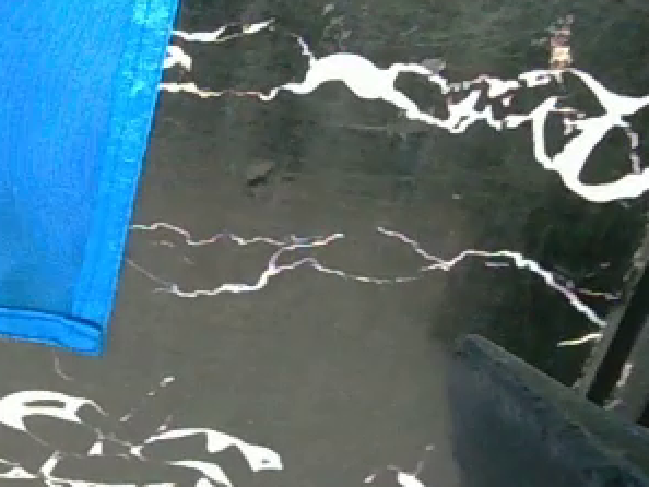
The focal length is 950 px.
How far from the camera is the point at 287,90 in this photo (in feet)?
0.673

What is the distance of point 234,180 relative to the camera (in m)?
0.213

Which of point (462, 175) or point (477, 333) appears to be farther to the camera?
point (477, 333)

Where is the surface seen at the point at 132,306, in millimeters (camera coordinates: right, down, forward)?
(-47, 15, 225)

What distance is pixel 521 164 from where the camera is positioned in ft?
0.722

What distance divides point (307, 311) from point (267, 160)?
41mm

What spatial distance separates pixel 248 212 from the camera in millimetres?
217

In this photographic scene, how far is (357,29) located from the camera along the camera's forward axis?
0.201 meters

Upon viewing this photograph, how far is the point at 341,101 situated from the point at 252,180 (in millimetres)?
27

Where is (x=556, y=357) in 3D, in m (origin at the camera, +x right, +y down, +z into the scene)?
(0.058, 0.029, 0.247)

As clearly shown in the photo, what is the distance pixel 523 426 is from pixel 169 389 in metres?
0.138

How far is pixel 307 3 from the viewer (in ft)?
0.646

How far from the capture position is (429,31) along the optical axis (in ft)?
0.666

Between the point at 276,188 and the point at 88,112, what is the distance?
45mm

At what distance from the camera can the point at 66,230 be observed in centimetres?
21.1

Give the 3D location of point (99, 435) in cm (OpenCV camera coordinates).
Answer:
(-5.9, 5.0, 24.2)

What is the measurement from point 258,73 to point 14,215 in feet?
0.210

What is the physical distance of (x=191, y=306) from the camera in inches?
8.94

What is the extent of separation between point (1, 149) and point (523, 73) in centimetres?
11.5
